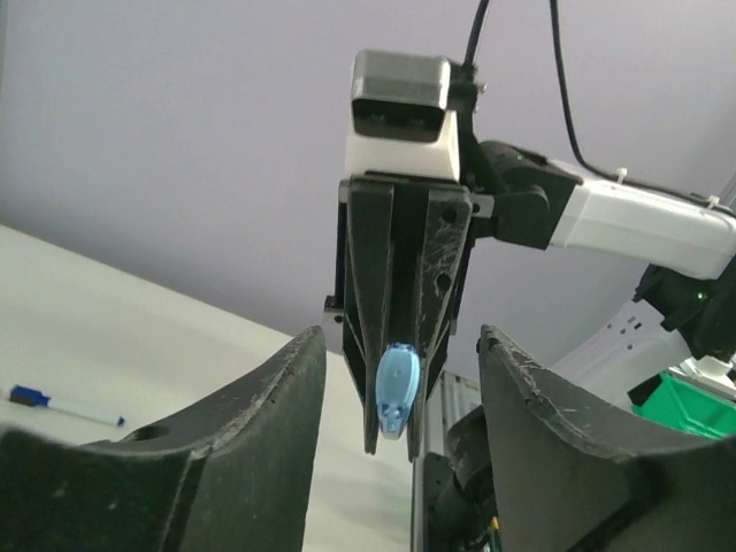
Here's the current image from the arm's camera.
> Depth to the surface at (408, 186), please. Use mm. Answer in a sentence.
Along the camera's viewing axis, the surface at (408, 186) is 241 mm out.
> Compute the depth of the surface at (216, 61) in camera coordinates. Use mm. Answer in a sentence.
The depth at the surface at (216, 61) is 685 mm.
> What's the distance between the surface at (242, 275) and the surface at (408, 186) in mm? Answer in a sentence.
From the surface at (242, 275) to the surface at (408, 186) it is 605 mm.
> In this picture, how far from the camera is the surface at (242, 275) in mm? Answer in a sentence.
The distance between the camera and the surface at (242, 275) comes out to 804 mm.
